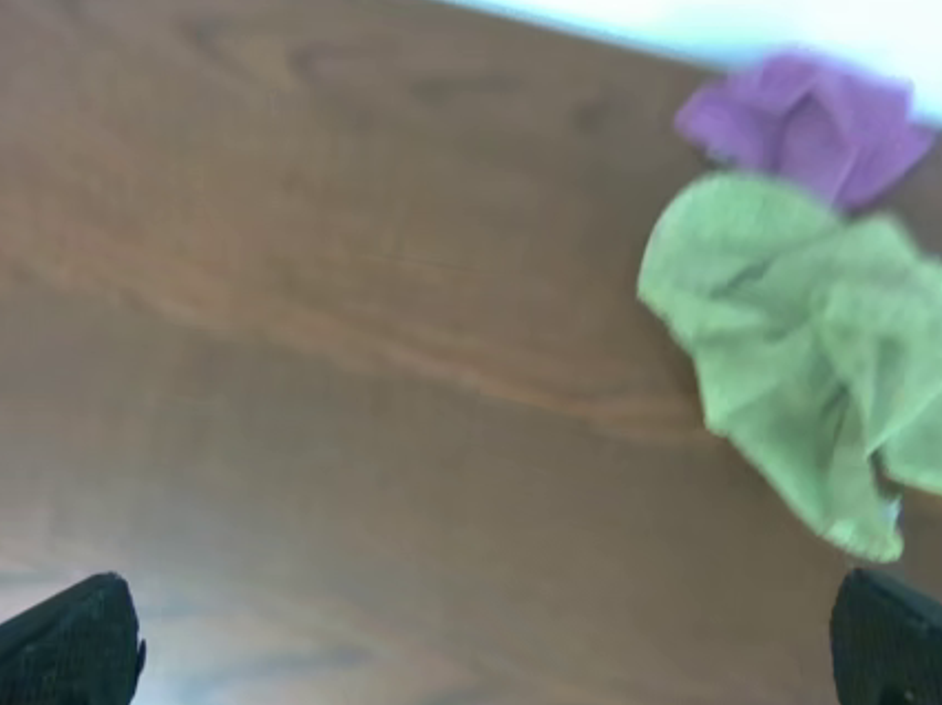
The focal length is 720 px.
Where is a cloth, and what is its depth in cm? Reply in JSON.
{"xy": [801, 120], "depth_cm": 56.7}
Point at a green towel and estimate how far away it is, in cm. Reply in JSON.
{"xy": [856, 376], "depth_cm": 45.9}
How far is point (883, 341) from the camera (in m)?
0.48
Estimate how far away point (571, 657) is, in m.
0.46
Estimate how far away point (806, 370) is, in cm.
48.2
